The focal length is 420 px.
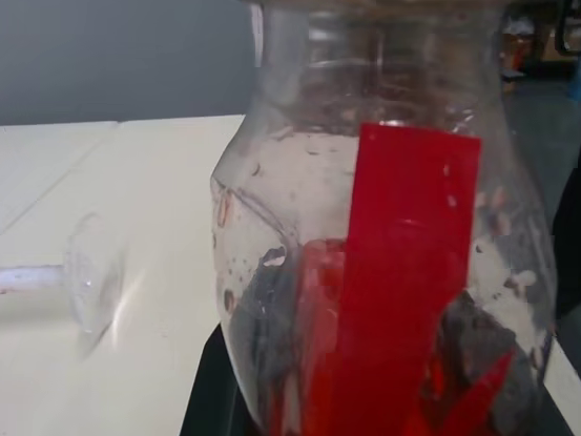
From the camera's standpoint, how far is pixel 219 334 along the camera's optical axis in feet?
0.244

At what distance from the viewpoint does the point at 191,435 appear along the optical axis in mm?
59

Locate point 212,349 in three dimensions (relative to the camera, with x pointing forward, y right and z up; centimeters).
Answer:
(7.2, -1.3, -2.3)

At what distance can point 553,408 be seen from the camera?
0.067 m

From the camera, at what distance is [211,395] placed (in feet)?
0.210

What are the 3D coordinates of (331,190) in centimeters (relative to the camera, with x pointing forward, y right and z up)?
(13.9, 1.4, 0.9)

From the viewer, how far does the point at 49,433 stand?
0.638ft

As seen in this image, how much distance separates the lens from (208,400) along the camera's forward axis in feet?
0.207

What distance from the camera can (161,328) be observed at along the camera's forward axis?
0.244 m

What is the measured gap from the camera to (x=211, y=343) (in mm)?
73
